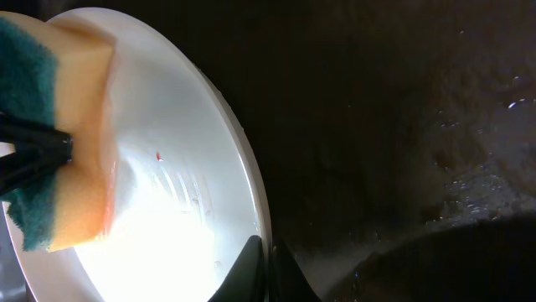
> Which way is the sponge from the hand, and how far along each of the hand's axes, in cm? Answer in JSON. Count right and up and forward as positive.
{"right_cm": -8.7, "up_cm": 5.9, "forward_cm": 4.4}
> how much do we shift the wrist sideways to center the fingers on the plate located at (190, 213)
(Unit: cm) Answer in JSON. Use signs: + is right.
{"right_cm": -3.4}
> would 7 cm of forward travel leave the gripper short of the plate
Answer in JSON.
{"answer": false}
